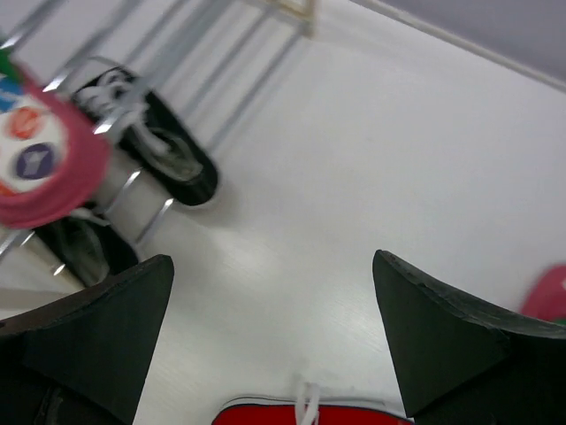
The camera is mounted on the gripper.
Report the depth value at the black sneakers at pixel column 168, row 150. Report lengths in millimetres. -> 386 millimetres
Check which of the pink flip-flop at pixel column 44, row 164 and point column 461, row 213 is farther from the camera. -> point column 461, row 213
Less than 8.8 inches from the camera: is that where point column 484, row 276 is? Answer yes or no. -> no
